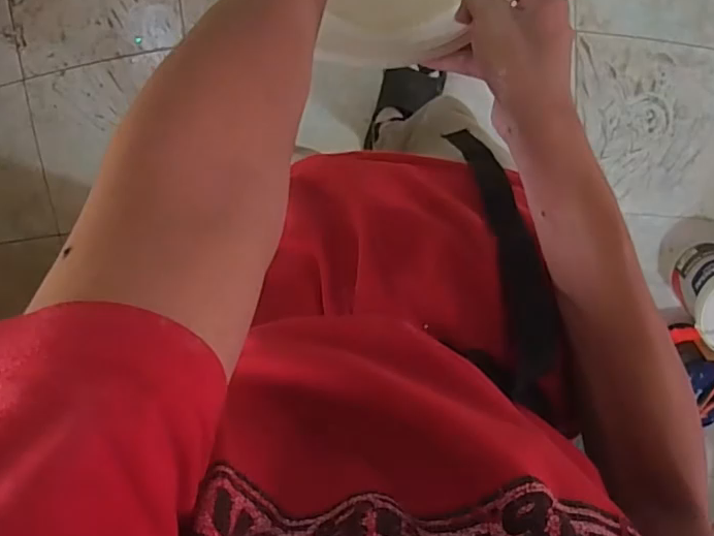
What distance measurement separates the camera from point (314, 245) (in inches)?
15.27

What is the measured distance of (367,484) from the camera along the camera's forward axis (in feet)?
0.77

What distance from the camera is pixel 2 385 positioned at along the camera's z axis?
16.5cm

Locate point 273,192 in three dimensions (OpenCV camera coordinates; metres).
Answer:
(-0.033, -0.031, 0.257)

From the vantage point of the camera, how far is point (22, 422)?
0.500 ft

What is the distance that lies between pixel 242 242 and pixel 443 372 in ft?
0.35

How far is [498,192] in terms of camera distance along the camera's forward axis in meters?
0.45

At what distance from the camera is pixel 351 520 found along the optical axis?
214mm

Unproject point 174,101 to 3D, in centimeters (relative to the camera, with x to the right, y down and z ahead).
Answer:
(-6.9, -6.7, 23.7)

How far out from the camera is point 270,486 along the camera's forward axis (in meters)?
0.23

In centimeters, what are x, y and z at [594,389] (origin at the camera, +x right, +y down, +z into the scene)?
(14.3, 6.7, 35.7)

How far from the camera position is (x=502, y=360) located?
36.0 cm

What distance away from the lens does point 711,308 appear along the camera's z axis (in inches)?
46.61
